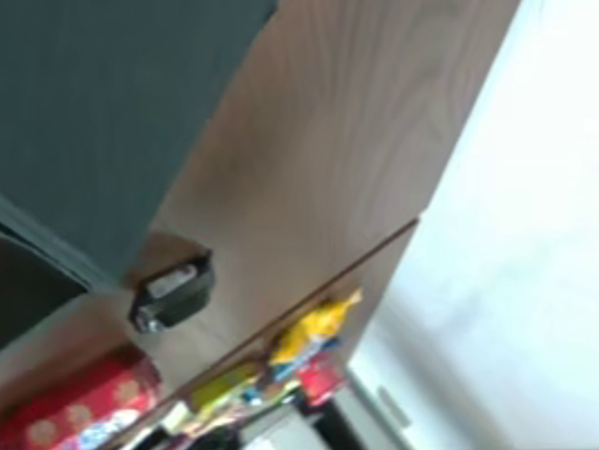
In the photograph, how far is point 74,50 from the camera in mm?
137

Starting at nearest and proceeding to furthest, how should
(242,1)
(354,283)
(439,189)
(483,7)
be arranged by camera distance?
1. (242,1)
2. (483,7)
3. (439,189)
4. (354,283)

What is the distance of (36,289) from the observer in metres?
0.213

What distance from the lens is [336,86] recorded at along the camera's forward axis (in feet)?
1.417

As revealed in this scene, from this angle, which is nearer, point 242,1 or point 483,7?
point 242,1

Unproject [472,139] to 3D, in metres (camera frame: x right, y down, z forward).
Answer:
(0.155, -0.079, 0.726)

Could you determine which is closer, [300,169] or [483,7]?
[483,7]

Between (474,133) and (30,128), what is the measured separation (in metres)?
0.619

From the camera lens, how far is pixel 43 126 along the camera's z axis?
0.137 m

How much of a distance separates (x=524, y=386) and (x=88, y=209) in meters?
0.883

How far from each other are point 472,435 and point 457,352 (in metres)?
0.253

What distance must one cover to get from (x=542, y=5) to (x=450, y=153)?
0.249m

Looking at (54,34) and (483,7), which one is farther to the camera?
(483,7)

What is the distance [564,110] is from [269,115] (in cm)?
28.1

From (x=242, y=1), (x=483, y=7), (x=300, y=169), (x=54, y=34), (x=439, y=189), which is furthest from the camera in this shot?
(x=439, y=189)

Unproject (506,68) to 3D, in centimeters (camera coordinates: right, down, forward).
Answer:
(15.5, -12.1, 61.0)

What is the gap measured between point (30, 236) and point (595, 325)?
2.274 ft

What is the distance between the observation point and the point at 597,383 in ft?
2.715

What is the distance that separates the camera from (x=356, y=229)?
80.0cm

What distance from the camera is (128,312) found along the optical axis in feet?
1.763

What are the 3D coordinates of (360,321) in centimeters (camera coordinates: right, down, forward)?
(9.5, 16.1, 126.2)

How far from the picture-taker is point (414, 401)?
1.398 metres

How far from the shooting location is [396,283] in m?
1.096
